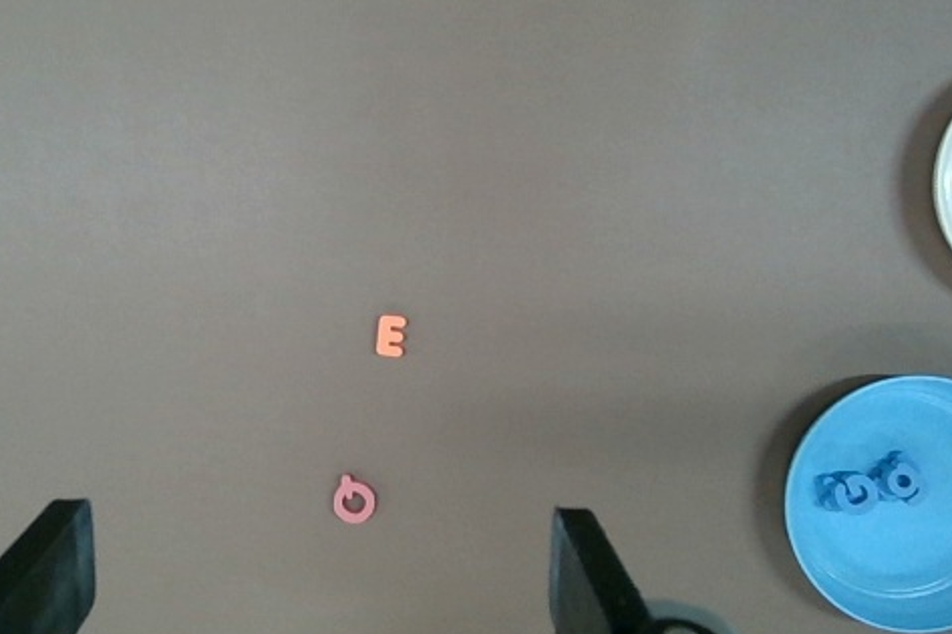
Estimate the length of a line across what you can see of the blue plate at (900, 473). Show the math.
Actual span ≈ 19.7 cm
Edges: (897, 377), (897, 630)
Span in pixels = 630 - 377 = 253 px
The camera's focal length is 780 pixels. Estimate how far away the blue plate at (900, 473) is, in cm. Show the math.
Distance = focal length * actual span / span in pixels = 780 * 19.7 / 253 = 60.7 cm
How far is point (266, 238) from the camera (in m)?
0.621
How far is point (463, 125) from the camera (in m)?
0.617
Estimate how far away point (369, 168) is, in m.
0.618
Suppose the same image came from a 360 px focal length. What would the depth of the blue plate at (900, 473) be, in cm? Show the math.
Distance = focal length * actual span / span in pixels = 360 * 19.7 / 253 = 28.0 cm
